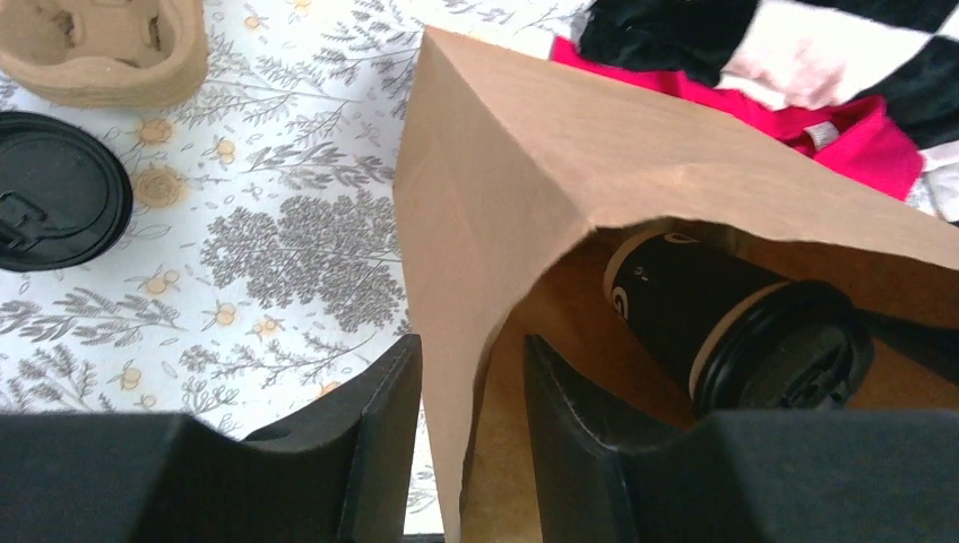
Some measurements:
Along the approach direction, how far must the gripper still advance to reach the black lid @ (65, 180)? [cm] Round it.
15cm

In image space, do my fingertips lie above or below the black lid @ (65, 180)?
Below

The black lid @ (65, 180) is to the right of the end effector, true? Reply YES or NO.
NO

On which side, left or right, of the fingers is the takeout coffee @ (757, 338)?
Right

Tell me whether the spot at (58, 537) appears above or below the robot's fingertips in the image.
Below

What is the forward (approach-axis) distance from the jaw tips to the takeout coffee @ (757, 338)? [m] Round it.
0.03m

